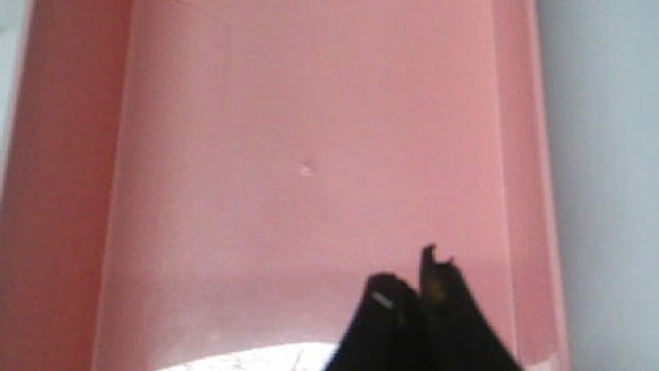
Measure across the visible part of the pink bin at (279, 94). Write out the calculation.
Physical size ≈ 23.7 cm
Edge pixels: (5, 172), (544, 140)
Apparent size = sqrt((544 - 5)^2 + (172 - 140)^2) = 540 px
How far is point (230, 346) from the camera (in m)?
0.402
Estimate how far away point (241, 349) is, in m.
0.401
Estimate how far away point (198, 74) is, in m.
0.460
